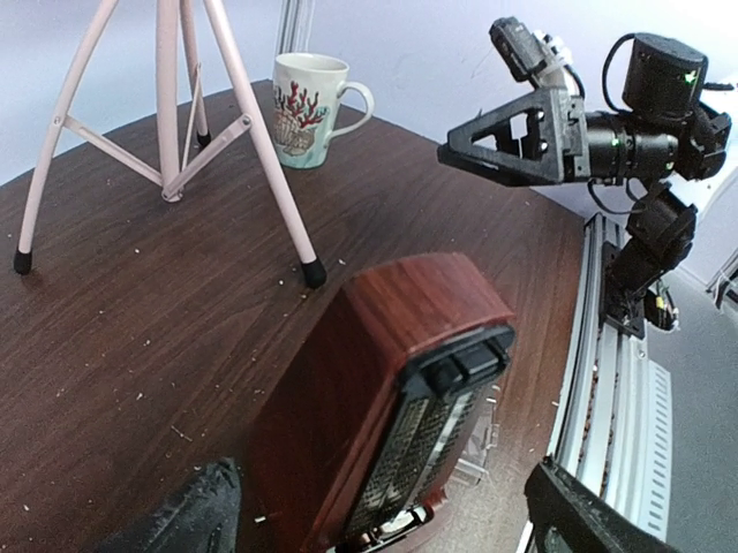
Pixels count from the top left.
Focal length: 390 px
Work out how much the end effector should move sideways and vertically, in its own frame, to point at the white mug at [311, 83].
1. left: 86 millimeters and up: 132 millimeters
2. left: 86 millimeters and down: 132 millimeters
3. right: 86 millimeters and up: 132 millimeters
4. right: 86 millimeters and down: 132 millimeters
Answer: 1.
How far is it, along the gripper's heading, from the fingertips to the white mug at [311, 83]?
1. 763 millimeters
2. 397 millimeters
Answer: 2.
